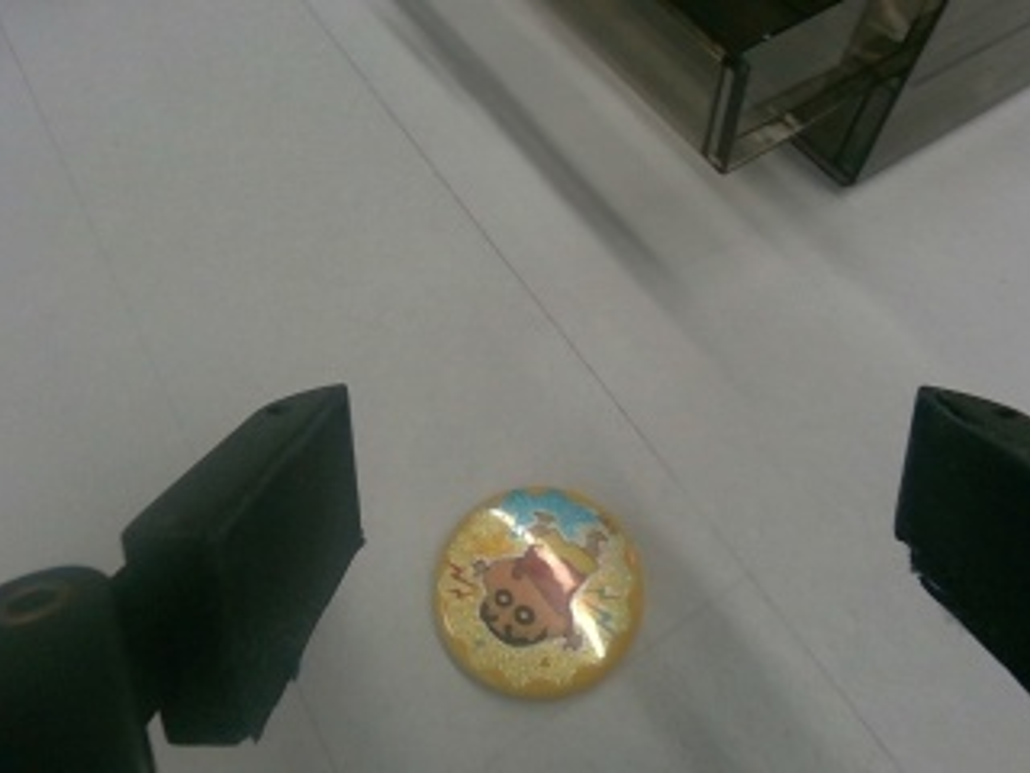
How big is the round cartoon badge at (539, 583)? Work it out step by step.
Actual size ≈ 4.3 cm
Edge pixels: (539, 487), (539, 697)
Apparent size = 697 − 487 = 210 px
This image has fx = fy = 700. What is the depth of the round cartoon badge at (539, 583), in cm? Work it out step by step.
Distance from the camera = focal length × actual size ÷ apparent size = 700 × 4.3 ÷ 210 = 14.3 cm
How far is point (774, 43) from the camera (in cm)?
14.1
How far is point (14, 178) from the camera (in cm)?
20.5
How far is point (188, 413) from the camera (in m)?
0.171
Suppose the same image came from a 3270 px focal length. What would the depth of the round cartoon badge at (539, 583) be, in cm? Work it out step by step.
Distance from the camera = focal length × actual size ÷ apparent size = 3270 × 4.3 ÷ 210 = 67.0 cm
